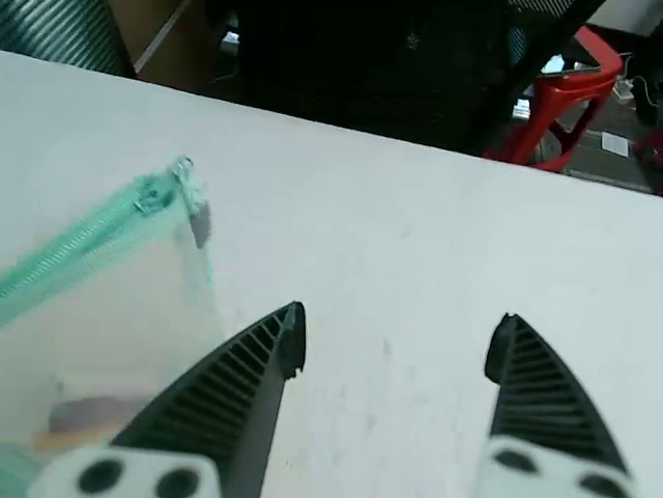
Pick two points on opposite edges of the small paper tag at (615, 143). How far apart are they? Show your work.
Physical span ≈ 10.2 cm
Edge pixels: (602, 139), (627, 148)
Span in the image = √((627 - 602)² + (148 - 139)²) = 27 px
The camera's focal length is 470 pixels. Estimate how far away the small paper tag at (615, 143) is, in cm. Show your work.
Depth = focal length × physical span / span in the image = 470 × 10.2 / 27 = 177.6 cm
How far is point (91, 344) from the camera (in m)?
0.365
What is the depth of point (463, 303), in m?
0.416
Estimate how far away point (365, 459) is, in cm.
34.9
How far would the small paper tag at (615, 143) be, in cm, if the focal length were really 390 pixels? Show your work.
Depth = focal length × physical span / span in the image = 390 × 10.2 / 27 = 147.3 cm
